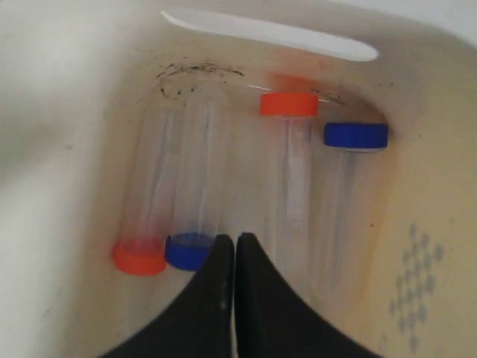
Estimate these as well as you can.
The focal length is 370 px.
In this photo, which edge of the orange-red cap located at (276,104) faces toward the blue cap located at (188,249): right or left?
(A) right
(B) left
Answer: B
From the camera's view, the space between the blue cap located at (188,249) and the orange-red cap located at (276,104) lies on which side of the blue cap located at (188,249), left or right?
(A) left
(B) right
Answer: B
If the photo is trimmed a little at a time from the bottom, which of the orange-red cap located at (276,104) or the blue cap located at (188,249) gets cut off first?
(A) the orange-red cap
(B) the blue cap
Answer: B
